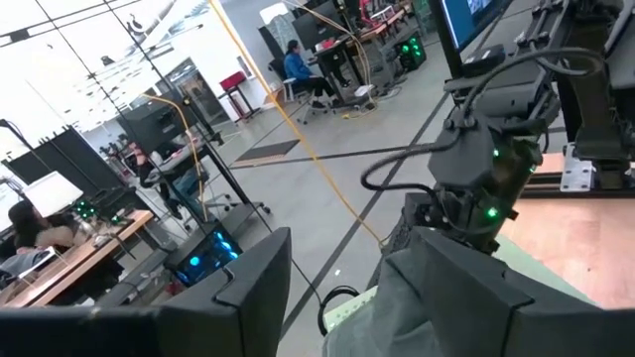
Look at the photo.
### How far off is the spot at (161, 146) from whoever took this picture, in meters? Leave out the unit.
2.87

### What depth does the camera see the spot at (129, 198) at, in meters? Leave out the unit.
2.71

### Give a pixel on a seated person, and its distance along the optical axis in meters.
(297, 64), 5.11 m

